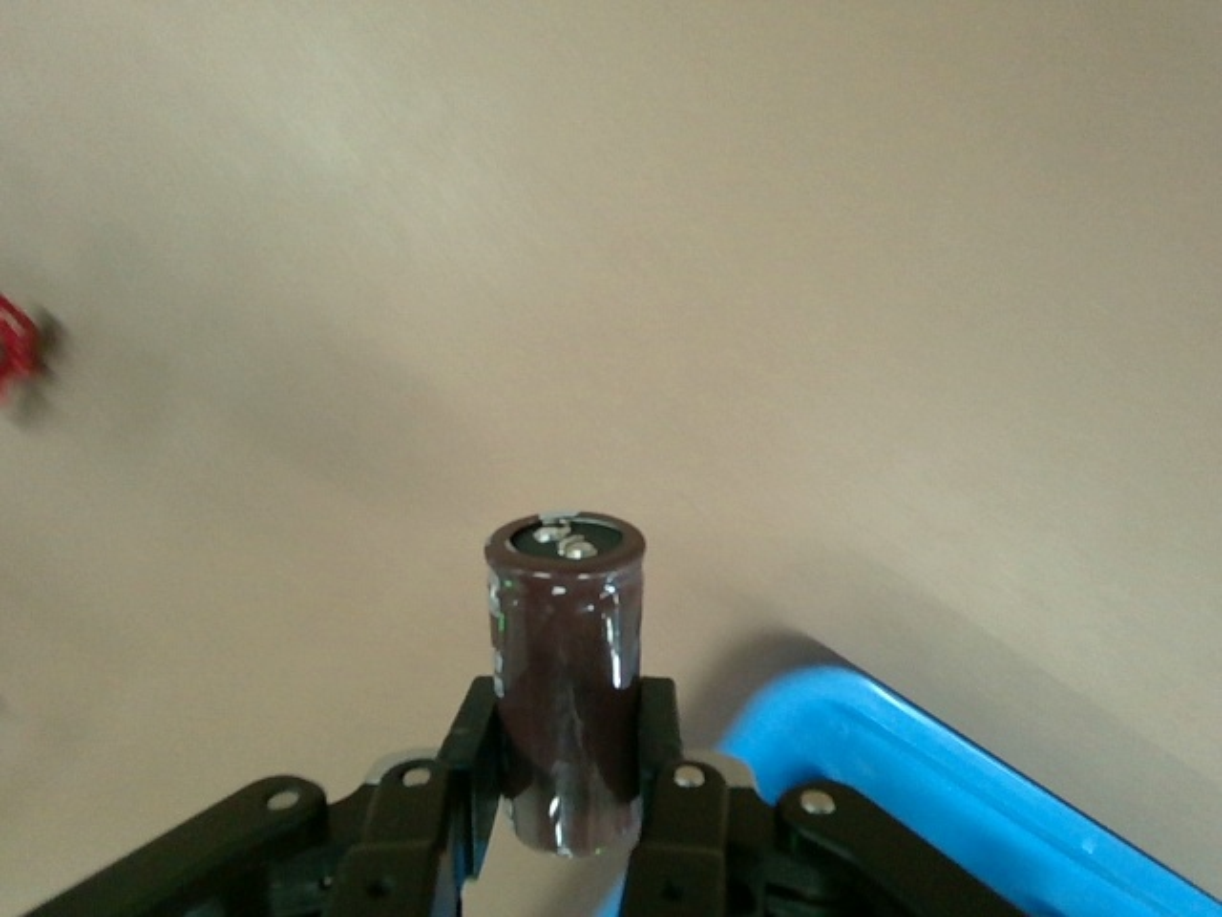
The real width of the capacitor is roughly 1.1 inches.
The length of the capacitor is about 2.7 inches.
